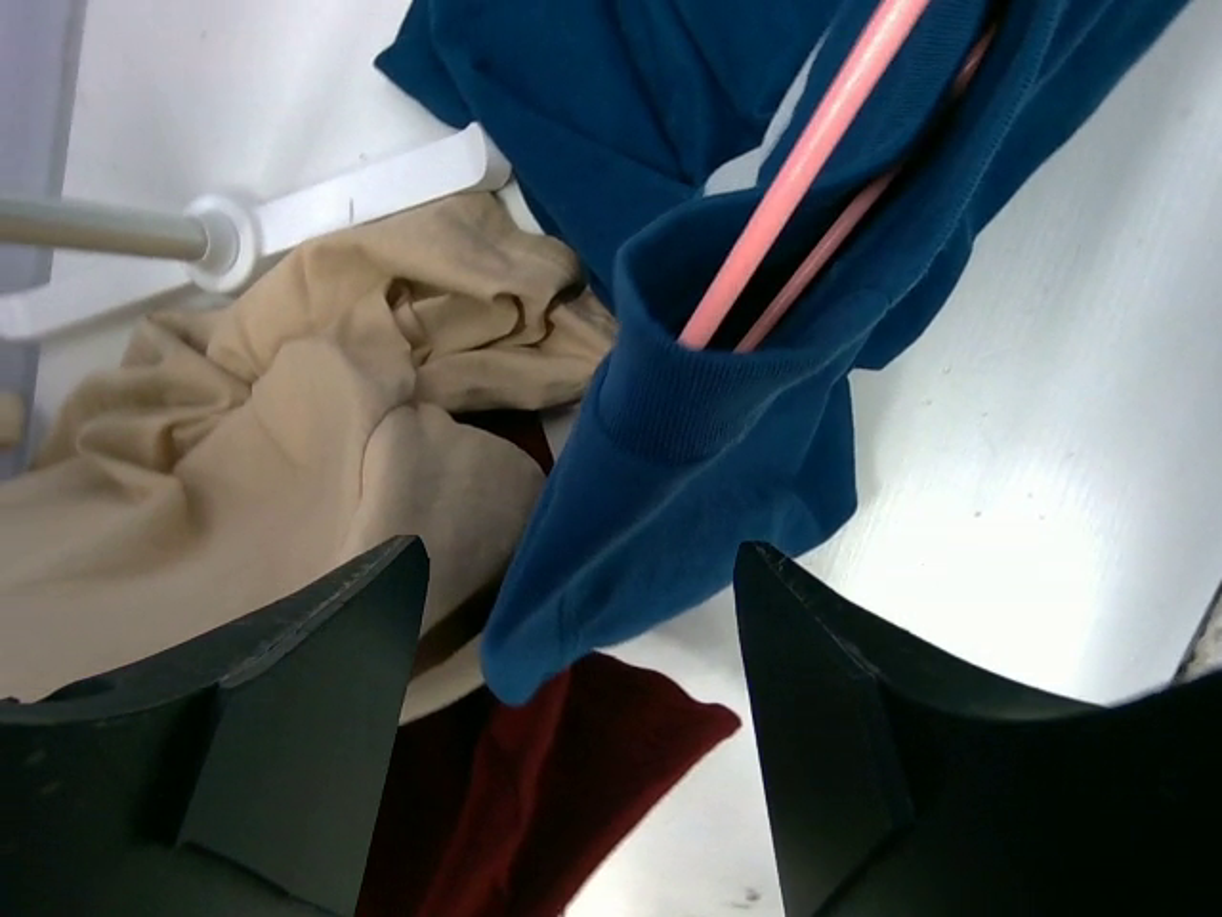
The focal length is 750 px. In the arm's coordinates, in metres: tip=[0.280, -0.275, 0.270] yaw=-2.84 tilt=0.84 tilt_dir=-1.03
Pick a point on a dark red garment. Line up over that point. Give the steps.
Dark red garment: pixel (554, 812)
Going straight down, the gripper lands at: (715, 467)
Offset right in the picture ≈ -0.032 m
Offset up in the picture ≈ -0.102 m
Picture right, in the arm's axes = (cos(yaw), sin(yaw)) = (cos(-2.84), sin(-2.84)) = (-0.955, -0.297)
Picture up, in the arm's axes = (-sin(yaw), cos(yaw)) = (0.297, -0.955)
Move = offset right · picture right + offset up · picture up = -0.032 · (-0.955, -0.297) + (-0.102) · (0.297, -0.955) = (0.000, 0.107) m
New position = tip + move = (0.280, -0.275) + (0.000, 0.107) = (0.280, -0.168) m
Length of the move = √(0.000² + 0.107²) = 0.107 m
Lined up already (within 0.02 m)? 0.107 ≥ 0.02, so no
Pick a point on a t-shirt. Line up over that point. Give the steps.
T-shirt: pixel (724, 423)
Going straight down, the gripper lands at: (715, 467)
Offset right in the picture ≈ 0.031 m
Offset up in the picture ≈ 0.027 m
Picture right, in the arm's axes = (cos(yaw), sin(yaw)) = (cos(-2.84), sin(-2.84)) = (-0.955, -0.297)
Picture up, in the arm's axes = (-sin(yaw), cos(yaw)) = (0.297, -0.955)
Move = offset right · picture right + offset up · picture up = 0.031 · (-0.955, -0.297) + 0.027 · (0.297, -0.955) = (-0.022, -0.035) m
New position = tip + move = (0.280, -0.275) + (-0.022, -0.035) = (0.258, -0.310) m
Length of the move = √((-0.022)² + (-0.035)²) = 0.041 m
Lined up already (within 0.02 m)? 0.041 ≥ 0.02, so no
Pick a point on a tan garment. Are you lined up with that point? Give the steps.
Tan garment: pixel (285, 440)
Going straight down, the gripper lands at: (715, 467)
Offset right in the picture ≈ -0.213 m
Offset up in the picture ≈ 0.014 m
Picture right, in the arm's axes = (cos(yaw), sin(yaw)) = (cos(-2.84), sin(-2.84)) = (-0.955, -0.297)
Picture up, in the arm's axes = (-sin(yaw), cos(yaw)) = (0.297, -0.955)
Move = offset right · picture right + offset up · picture up = -0.213 · (-0.955, -0.297) + 0.014 · (0.297, -0.955) = (0.208, 0.050) m
New position = tip + move = (0.280, -0.275) + (0.208, 0.050) = (0.488, -0.225) m
Length of the move = √(0.208² + 0.050²) = 0.214 m
Lined up (within 0.02 m)? 0.214 ≥ 0.02, so no
